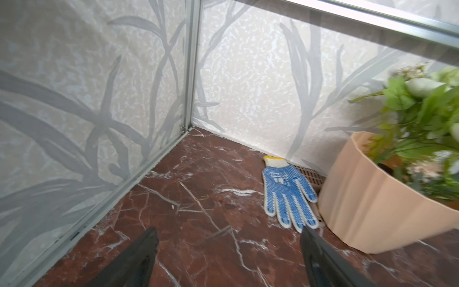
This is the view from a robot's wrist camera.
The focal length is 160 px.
Query: Along the camera's axes (x right, y down, z forward), how many m is the blue glove from the gripper's fingertips in x, in y, and in z? Make each value positive if it lies on that axis's positive side of the fingertips.
Result: (0.153, 0.079, 0.321)
